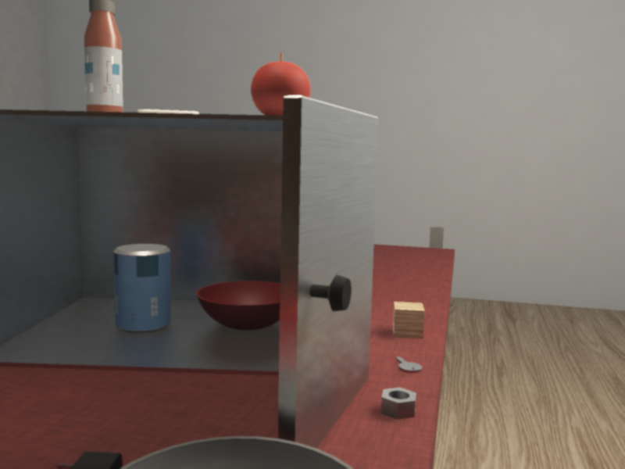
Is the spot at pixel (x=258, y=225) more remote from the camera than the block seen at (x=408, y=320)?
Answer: yes
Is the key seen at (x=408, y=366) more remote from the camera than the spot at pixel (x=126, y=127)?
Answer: no
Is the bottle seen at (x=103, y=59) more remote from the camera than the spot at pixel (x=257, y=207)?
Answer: no
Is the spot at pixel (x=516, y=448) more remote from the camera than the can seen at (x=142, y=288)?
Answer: yes
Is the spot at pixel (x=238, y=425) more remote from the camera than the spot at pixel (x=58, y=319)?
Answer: no
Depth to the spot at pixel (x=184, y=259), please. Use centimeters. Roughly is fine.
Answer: 93
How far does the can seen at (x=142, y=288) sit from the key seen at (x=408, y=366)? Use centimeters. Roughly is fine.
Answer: 36
